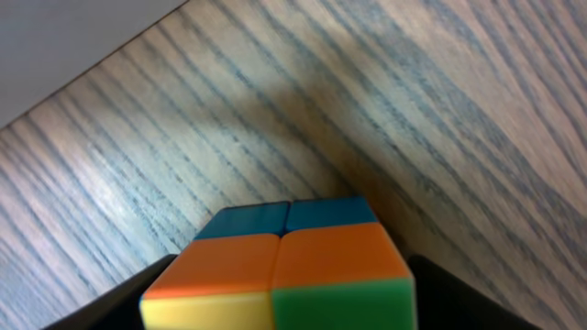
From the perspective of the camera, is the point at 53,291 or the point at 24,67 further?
the point at 53,291

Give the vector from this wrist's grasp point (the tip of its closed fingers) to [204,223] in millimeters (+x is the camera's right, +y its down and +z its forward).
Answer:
(-30, -14, 8)

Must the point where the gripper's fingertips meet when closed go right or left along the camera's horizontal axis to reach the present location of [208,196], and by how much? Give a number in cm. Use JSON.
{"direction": "left", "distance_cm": 2.8}

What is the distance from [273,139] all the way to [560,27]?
90mm

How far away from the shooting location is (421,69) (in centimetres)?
9.0

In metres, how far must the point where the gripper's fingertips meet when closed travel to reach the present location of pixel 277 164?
0.035

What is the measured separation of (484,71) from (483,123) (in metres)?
0.015

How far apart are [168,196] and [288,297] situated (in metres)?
0.065

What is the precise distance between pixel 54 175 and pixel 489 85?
0.147 meters

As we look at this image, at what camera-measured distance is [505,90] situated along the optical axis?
8.9cm

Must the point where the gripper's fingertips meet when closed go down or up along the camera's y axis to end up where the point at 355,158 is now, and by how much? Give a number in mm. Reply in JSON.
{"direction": "up", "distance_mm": 37}

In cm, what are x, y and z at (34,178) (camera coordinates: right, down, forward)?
(-9.1, 0.5, 10.5)

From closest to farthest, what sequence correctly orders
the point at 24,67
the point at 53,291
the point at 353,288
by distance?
the point at 353,288 → the point at 24,67 → the point at 53,291

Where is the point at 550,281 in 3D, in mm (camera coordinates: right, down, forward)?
(87, 39, 99)

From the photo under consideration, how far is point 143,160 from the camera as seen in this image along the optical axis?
0.331ft

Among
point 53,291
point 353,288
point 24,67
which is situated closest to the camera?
point 353,288

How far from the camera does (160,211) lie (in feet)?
0.340

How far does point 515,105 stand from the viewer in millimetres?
90

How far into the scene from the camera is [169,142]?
0.099 m

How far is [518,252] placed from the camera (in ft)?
0.320

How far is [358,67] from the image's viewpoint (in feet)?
0.298

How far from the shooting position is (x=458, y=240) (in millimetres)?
98

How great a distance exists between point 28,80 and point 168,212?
5.7cm

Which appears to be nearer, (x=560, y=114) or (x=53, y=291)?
(x=560, y=114)

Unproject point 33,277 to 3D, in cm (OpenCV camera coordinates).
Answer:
(-9.8, 4.3, 11.2)

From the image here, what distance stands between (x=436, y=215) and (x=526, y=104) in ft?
0.142
